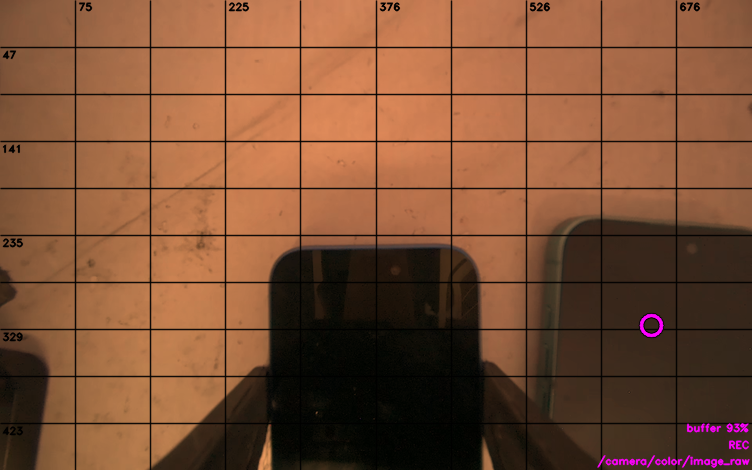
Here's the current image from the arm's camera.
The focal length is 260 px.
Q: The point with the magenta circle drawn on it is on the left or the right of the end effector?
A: right
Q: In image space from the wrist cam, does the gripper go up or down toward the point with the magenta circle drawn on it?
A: up
